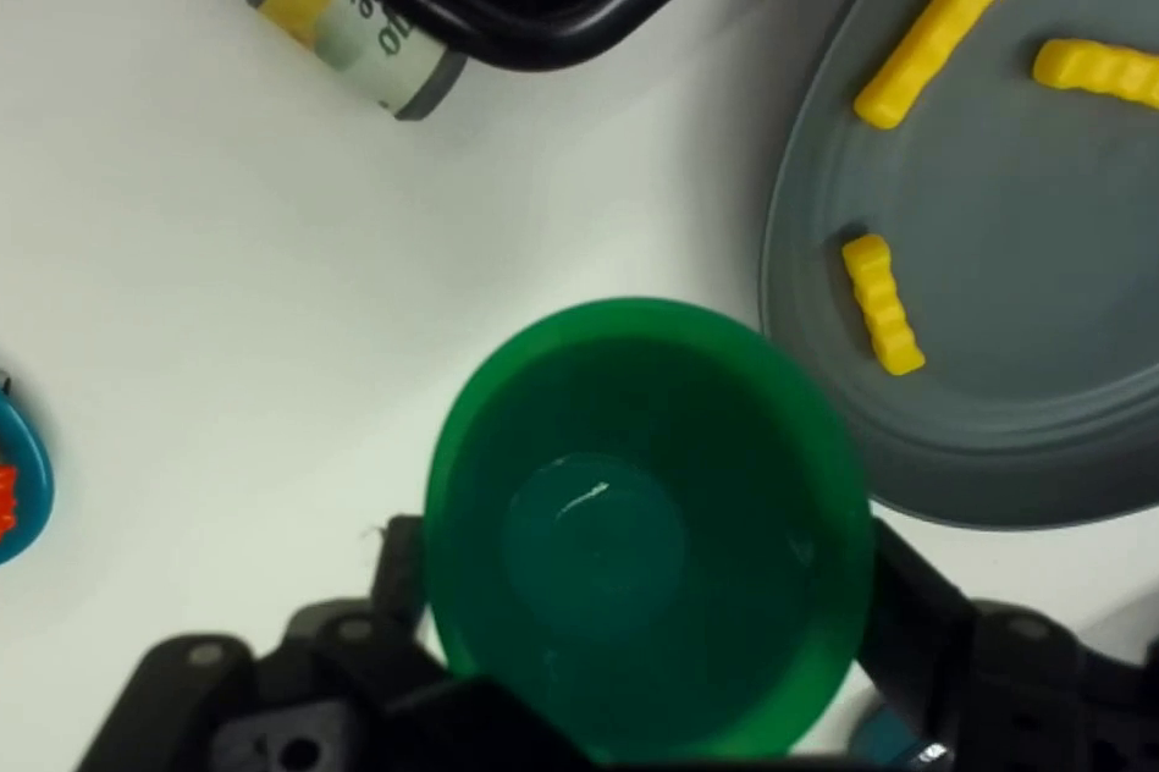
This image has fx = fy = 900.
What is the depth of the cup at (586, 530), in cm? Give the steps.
Real size ≈ 7.5 cm
Opposite edges: (425, 530), (873, 530)
Size in the image = 873 - 425 = 448 px
Distance = focal length · real size / size in the image = 900 · 7.5 / 448 = 15.1 cm
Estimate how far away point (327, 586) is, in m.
0.359
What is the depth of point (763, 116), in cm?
26.8
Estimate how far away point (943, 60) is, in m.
0.248
